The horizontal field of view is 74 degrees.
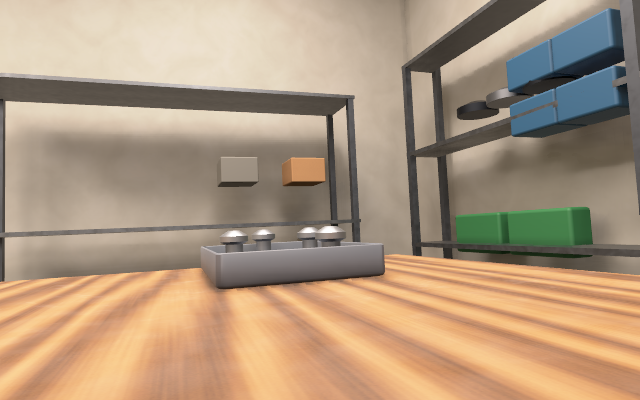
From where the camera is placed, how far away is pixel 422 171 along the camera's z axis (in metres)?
3.940

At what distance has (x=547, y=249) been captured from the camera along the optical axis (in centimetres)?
211.3

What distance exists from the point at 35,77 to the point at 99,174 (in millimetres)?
879

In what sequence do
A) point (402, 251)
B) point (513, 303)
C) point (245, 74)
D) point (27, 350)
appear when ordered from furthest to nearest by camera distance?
1. point (402, 251)
2. point (245, 74)
3. point (513, 303)
4. point (27, 350)

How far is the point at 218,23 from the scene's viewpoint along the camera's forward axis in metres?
3.578

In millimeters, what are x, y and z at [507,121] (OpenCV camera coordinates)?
(1038, -435, 2348)

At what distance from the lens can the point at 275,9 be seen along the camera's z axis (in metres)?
3.751

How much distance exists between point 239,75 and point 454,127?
6.069 ft

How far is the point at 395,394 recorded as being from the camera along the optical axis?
7.70 inches

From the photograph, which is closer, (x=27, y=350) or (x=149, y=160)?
(x=27, y=350)

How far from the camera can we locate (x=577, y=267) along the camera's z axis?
95.95 inches

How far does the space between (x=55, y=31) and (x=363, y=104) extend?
99.97 inches

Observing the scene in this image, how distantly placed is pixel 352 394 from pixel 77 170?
137.08 inches

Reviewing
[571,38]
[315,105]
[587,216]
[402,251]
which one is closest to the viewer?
[571,38]

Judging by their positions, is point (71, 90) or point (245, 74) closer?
point (71, 90)

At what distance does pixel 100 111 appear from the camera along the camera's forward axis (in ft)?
10.607

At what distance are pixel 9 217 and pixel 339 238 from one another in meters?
3.210

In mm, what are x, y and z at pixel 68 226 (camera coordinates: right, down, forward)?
(-1841, 194, 3104)

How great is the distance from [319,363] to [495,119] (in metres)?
3.130

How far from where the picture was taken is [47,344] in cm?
31.9

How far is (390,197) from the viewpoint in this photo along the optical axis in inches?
156.42

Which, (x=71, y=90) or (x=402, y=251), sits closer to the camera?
(x=71, y=90)

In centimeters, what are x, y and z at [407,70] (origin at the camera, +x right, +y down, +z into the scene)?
(69.6, -103.0, 337.4)
